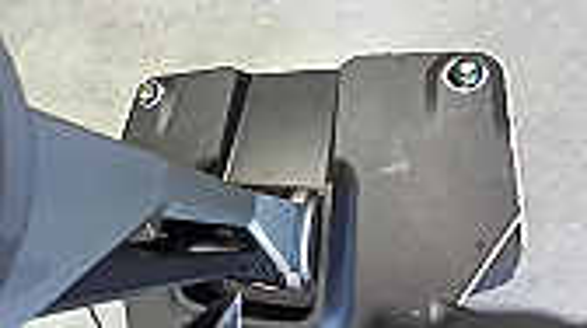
<question>Who's farther from the camera here, pixel <462, 106> or pixel <256, 172>?</question>
<answer>Pixel <256, 172>.</answer>
<question>What's the depth of pixel <354, 221> in this frame? No need to be exact.</question>
<answer>405 mm.</answer>
<question>Is pixel <92, 148> or is pixel <386, 172> the farther one from the camera?</question>
<answer>Pixel <386, 172>.</answer>
<question>What depth does the camera see pixel <288, 144> at? No need to be exact.</question>
<answer>521 mm.</answer>
